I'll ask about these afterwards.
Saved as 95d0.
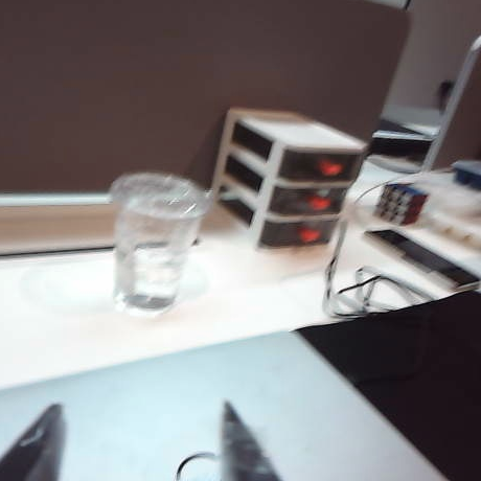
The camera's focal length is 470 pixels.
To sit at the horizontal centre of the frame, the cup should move right.
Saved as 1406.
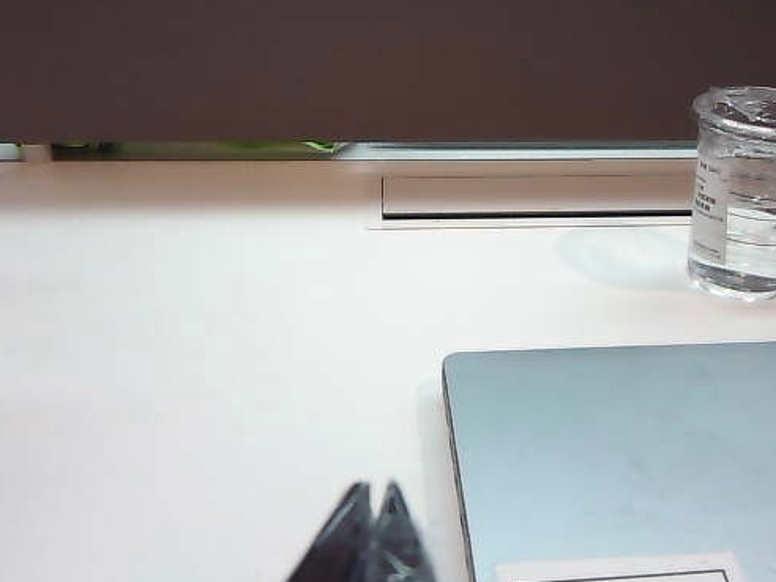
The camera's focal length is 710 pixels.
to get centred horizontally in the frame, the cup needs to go left.
